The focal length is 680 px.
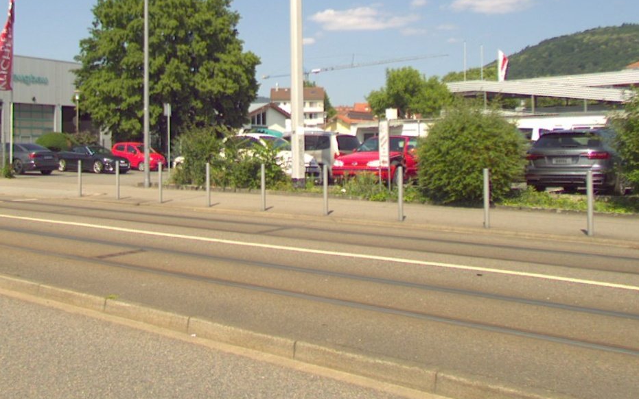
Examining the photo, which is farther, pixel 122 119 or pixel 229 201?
pixel 122 119

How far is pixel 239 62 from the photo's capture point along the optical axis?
4196 cm

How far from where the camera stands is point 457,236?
10546 millimetres

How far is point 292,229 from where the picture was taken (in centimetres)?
1119

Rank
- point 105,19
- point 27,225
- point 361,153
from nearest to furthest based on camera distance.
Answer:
point 27,225 < point 361,153 < point 105,19

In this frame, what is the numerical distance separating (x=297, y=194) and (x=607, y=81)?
6537cm

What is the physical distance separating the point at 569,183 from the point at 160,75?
1259 inches

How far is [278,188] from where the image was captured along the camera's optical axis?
17.1 m

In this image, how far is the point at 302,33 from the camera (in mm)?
16740

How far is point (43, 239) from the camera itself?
9.36 meters

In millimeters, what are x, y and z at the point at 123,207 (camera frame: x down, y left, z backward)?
(201, 4424, -15131)

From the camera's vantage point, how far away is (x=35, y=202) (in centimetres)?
1617

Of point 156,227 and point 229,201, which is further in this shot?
point 229,201

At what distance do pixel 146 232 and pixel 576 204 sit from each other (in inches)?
327

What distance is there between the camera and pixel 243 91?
1636 inches

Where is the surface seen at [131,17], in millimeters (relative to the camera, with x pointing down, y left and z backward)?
(-11214, 11924, -41657)

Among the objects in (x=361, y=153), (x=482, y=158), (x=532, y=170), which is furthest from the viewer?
(x=361, y=153)

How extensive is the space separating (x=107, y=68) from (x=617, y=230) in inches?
1538

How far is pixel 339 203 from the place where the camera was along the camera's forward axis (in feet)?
48.9

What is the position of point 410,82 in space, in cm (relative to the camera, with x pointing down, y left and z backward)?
(-1219, -952, -7480)

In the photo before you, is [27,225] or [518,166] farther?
[518,166]

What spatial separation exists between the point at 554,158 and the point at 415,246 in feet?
22.3

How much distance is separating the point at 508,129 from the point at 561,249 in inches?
203
